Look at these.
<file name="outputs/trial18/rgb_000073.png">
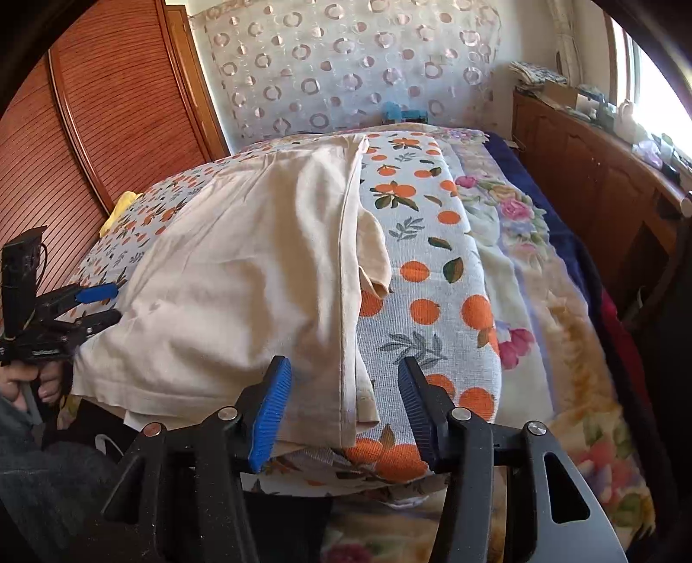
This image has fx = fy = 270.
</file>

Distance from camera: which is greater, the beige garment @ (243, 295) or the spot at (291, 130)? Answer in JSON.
{"value": "spot at (291, 130)"}

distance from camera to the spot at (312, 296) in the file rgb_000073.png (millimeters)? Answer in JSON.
{"value_mm": 157}

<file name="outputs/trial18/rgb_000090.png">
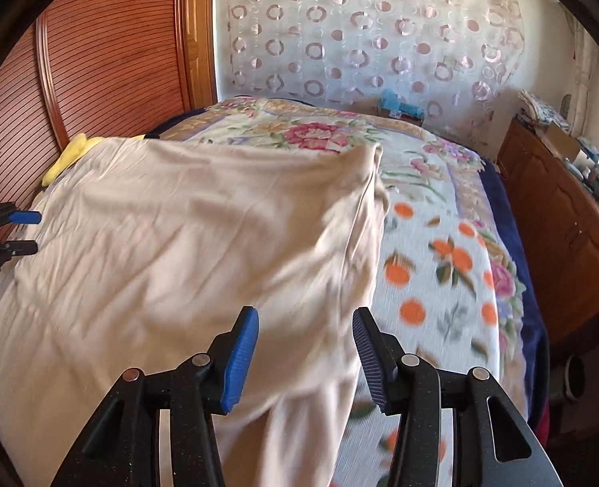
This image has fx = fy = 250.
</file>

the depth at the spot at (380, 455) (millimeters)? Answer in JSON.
{"value_mm": 125}

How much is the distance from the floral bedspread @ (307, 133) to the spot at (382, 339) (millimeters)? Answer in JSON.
{"value_mm": 967}

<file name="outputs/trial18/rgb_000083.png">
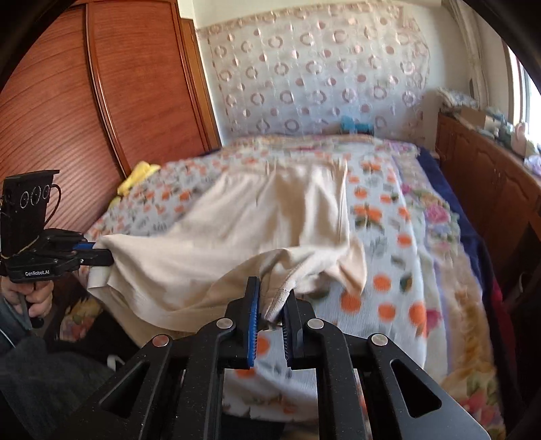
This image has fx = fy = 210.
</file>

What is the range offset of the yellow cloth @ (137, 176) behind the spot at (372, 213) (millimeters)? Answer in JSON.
{"value_mm": 479}

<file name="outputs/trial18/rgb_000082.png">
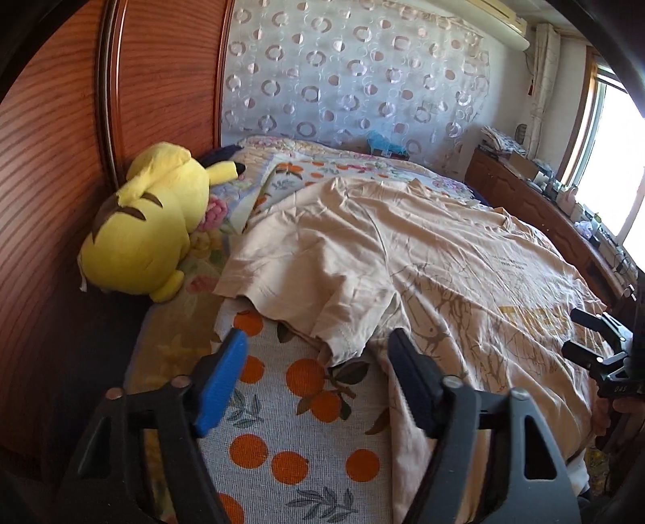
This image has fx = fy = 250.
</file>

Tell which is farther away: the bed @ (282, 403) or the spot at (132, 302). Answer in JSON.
{"value": "spot at (132, 302)"}

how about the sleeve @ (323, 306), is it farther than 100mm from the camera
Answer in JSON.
{"value": true}

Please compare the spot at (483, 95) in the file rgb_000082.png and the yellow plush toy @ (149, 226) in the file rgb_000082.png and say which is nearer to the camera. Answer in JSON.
{"value": "yellow plush toy @ (149, 226) in the file rgb_000082.png"}

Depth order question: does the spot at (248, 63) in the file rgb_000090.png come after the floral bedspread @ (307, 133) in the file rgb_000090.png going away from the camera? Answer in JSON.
{"value": true}

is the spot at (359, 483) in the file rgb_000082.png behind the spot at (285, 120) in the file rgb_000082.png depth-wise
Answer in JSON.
{"value": false}

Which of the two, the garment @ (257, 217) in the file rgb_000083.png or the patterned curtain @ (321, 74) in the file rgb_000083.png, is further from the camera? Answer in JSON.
{"value": "patterned curtain"}

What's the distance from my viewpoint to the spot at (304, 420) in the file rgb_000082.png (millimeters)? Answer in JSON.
{"value_mm": 125}

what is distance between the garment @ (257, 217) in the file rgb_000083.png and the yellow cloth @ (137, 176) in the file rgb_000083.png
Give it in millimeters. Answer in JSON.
{"value_mm": 765}

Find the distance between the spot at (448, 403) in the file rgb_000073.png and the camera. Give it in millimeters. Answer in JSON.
{"value_mm": 82}

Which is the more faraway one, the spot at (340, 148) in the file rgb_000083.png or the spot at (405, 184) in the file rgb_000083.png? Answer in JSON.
{"value": "spot at (340, 148) in the file rgb_000083.png"}

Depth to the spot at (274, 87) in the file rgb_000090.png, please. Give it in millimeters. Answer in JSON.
{"value_mm": 1706}

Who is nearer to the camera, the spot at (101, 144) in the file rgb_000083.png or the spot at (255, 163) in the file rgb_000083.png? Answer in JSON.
{"value": "spot at (255, 163) in the file rgb_000083.png"}

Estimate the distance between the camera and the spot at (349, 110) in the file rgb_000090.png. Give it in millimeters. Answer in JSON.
{"value_mm": 1666}

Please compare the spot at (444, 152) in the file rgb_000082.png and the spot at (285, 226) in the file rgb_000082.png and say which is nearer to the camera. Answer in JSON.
{"value": "spot at (285, 226) in the file rgb_000082.png"}

